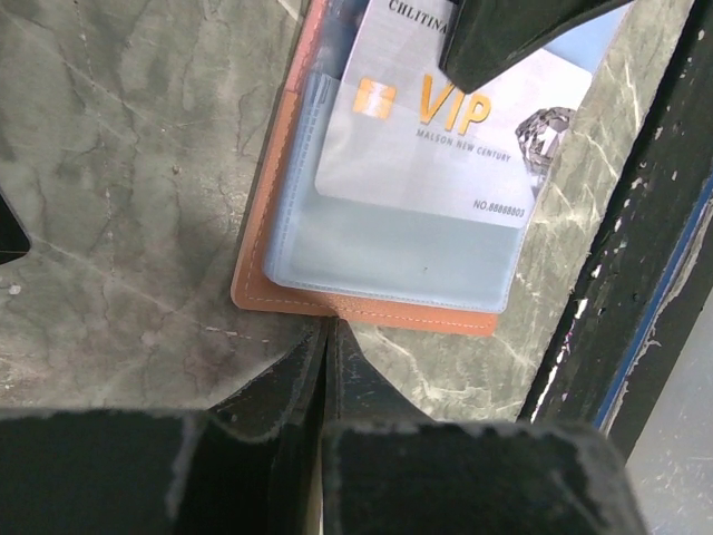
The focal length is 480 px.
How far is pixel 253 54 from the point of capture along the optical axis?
0.377 ft

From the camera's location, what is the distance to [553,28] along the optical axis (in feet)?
0.378

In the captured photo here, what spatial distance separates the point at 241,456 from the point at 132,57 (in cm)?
9.4

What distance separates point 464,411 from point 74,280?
0.524ft

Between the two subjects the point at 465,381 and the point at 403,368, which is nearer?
the point at 403,368

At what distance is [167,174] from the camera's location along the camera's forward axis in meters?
0.114

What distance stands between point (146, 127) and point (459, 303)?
0.110 metres

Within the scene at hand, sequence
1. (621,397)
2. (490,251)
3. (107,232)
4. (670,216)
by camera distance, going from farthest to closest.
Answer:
1. (621,397)
2. (670,216)
3. (490,251)
4. (107,232)

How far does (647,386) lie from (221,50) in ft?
0.958

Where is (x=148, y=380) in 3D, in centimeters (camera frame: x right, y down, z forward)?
(-5.7, 3.1, 12.9)

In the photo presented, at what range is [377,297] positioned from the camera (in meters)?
0.150

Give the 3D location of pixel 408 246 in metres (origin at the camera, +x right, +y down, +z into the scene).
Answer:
(0.016, -0.006, 0.147)

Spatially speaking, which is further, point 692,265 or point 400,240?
point 692,265

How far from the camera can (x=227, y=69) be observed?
4.46 inches

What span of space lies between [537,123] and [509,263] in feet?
0.156

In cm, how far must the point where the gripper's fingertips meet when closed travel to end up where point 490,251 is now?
6.0

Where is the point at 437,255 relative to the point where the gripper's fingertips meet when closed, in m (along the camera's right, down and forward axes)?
(0.034, -0.022, 0.004)

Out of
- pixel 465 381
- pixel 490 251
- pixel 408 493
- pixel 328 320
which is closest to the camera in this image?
pixel 408 493

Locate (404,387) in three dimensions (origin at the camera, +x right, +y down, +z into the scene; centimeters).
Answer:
(1.8, 4.6, 18.3)

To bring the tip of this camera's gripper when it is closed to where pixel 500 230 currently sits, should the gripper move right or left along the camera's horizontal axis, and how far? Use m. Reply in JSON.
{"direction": "right", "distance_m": 0.056}

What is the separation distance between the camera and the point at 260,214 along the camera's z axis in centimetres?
12.8

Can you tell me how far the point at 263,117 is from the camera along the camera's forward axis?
4.77 inches

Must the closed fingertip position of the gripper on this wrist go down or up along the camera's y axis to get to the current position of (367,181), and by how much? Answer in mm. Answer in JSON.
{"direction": "up", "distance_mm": 42}

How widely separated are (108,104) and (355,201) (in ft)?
0.211

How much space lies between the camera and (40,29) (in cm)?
9.3

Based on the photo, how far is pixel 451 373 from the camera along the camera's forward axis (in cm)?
19.4

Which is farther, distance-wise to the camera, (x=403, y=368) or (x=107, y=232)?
(x=403, y=368)
